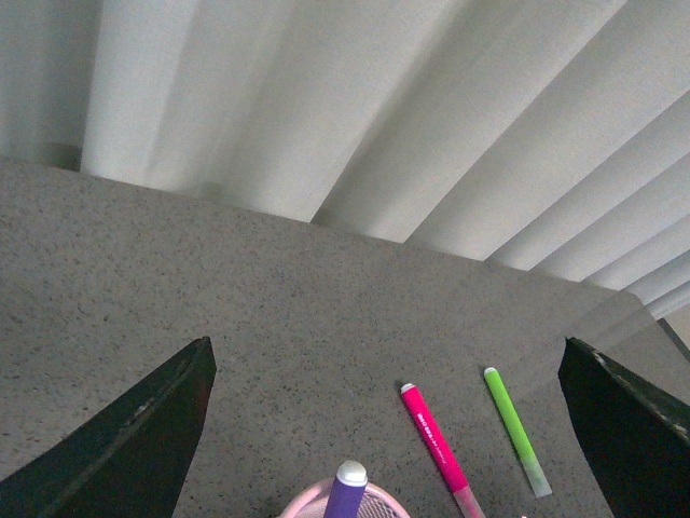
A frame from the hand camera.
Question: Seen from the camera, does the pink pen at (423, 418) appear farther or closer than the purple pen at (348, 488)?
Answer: farther

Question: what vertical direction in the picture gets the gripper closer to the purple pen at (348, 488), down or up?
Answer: down

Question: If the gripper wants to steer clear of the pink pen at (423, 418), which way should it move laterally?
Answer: left

